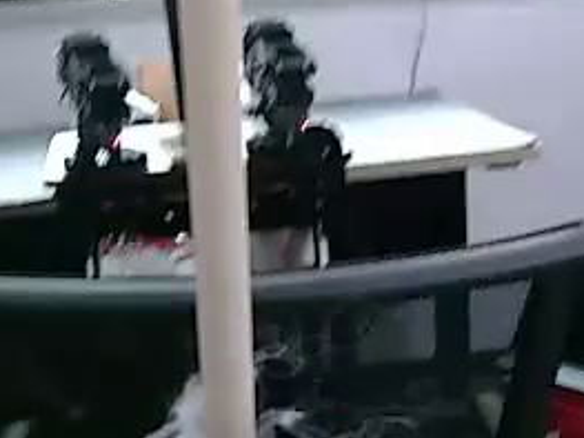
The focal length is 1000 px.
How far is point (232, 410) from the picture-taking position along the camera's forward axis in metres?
0.121

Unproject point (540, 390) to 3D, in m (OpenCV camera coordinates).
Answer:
(0.175, 0.120, 0.705)

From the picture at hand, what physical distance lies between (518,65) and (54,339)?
186.3cm

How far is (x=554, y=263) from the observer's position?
2.124 ft

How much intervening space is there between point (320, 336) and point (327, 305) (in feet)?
0.092

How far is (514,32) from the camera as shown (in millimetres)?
2313

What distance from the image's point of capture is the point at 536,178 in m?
2.395

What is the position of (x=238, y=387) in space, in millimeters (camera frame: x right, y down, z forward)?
(-6, 20, 120)

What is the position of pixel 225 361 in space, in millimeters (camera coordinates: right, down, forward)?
(-8, 17, 119)

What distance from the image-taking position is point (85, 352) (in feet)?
2.141

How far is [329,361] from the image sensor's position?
0.664 metres

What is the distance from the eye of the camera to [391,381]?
677mm

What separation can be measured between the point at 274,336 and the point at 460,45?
5.772ft

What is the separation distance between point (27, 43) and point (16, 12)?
7.0cm

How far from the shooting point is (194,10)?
0.355 ft

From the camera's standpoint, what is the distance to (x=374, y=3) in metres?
2.238
